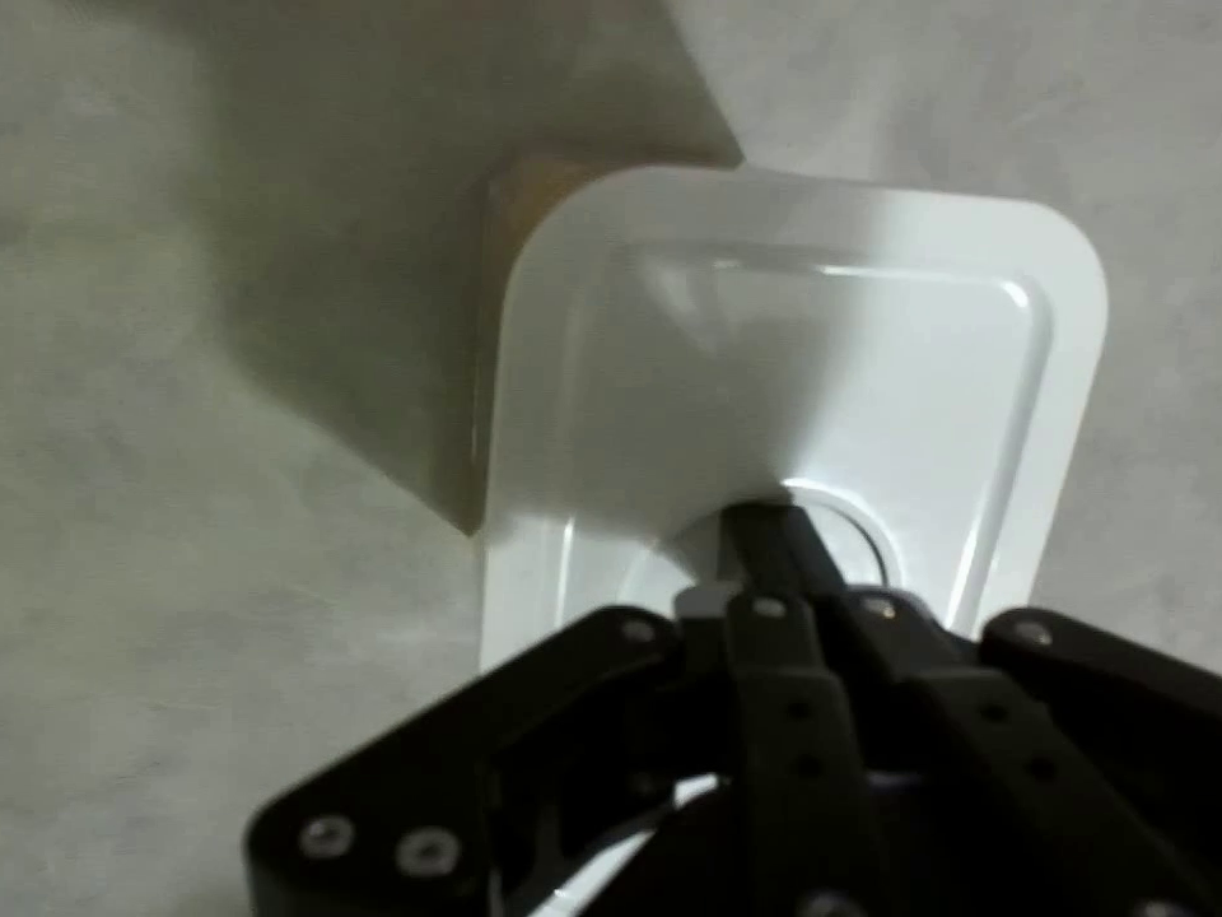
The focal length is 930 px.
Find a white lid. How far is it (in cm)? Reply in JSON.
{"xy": [910, 369], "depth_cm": 16.4}
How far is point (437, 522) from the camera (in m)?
0.337
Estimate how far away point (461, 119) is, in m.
0.283
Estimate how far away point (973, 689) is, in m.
0.101
